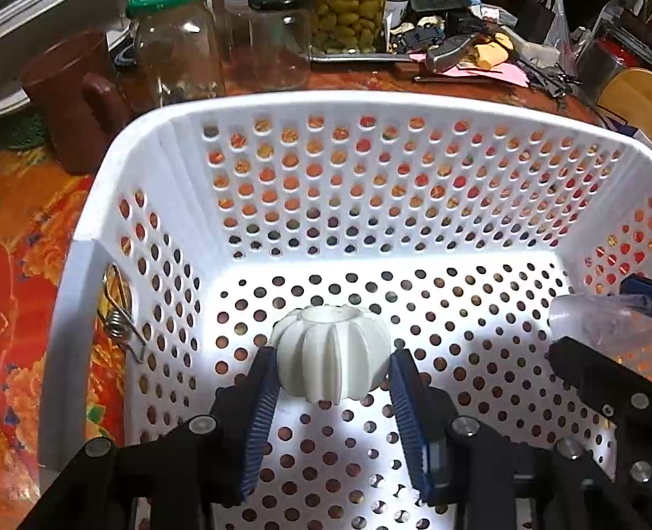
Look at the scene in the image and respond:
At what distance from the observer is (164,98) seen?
0.24 meters

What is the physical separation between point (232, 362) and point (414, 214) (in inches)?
5.27

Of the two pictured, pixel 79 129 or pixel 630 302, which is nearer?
pixel 630 302

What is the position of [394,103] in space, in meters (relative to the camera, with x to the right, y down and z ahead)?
(0.029, -0.069, 0.139)

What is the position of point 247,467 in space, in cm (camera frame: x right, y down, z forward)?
(-1.8, 4.6, 7.1)

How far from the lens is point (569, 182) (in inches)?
7.28

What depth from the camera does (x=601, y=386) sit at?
0.10 meters

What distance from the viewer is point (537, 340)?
0.676 feet

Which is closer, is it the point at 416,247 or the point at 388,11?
the point at 416,247

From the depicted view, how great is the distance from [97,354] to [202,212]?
0.13m

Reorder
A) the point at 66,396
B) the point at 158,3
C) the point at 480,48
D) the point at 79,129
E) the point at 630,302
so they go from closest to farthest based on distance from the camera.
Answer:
the point at 66,396
the point at 630,302
the point at 158,3
the point at 79,129
the point at 480,48

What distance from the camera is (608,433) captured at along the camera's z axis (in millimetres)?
171

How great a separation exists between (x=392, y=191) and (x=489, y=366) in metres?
0.12

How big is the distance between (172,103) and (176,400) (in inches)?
8.85

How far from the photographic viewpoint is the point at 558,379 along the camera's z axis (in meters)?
0.19

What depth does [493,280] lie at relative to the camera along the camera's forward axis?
0.746 ft

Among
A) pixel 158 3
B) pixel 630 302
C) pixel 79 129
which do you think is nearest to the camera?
pixel 630 302

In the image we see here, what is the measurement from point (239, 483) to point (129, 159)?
0.381 feet

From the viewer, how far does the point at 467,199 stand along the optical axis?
0.19m

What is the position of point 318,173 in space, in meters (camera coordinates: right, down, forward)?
(-0.004, -0.045, 0.170)

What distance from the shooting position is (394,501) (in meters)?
0.16

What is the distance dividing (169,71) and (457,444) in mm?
279

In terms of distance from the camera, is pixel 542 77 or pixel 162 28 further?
pixel 542 77
